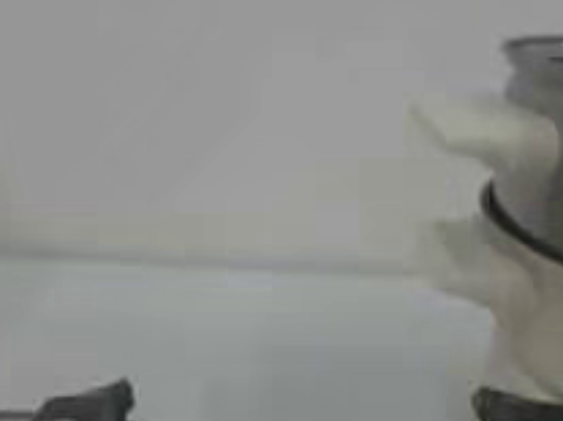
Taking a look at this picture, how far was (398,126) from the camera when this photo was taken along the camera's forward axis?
0.71 metres

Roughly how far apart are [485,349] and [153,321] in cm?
22.8

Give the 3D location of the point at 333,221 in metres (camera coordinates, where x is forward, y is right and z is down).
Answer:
(0.734, 0.042, 0.008)

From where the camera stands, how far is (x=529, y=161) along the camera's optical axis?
0.34 meters

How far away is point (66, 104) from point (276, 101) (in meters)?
0.17

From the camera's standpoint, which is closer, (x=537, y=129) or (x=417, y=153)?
(x=537, y=129)

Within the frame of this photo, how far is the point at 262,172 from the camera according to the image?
72.3cm

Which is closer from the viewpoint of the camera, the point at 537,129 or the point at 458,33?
the point at 537,129

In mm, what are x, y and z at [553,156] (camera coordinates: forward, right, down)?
(341, 104, -21)

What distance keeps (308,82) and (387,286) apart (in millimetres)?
171

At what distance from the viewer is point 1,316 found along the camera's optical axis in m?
0.62

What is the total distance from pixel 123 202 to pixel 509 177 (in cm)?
43.3

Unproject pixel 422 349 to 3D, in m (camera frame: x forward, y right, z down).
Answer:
(0.606, 0.095, 0.093)

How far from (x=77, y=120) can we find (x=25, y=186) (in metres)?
0.07

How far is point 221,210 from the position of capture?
731 mm

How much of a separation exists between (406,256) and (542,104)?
0.40 meters

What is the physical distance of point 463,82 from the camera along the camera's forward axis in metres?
0.70

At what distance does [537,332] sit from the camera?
0.37 m

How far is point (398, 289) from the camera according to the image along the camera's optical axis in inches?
27.56

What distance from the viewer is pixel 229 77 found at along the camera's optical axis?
0.70 m
